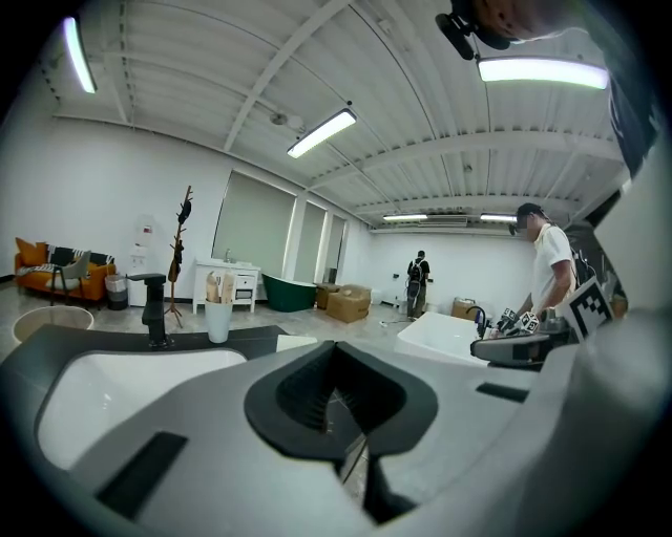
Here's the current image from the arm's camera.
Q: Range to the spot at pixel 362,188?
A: approximately 11.4 feet
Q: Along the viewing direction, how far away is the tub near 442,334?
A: approximately 5.5 feet
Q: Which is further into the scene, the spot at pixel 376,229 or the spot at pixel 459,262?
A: the spot at pixel 376,229
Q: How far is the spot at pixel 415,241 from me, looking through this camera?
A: approximately 15.9 feet
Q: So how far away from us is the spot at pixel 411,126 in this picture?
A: approximately 4.9 feet
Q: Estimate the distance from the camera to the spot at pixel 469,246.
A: approximately 12.3 feet
